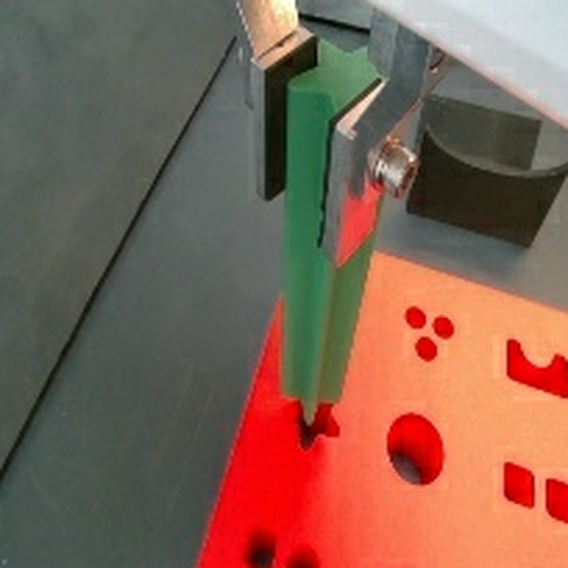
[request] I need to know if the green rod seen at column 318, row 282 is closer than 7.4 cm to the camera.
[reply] No
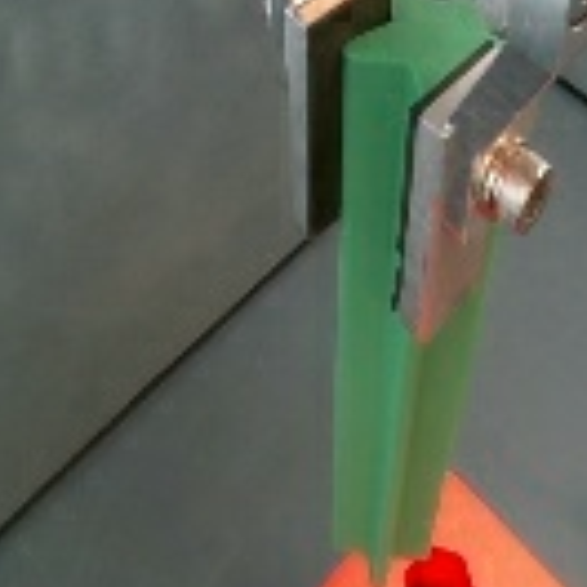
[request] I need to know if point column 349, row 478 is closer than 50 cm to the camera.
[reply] Yes
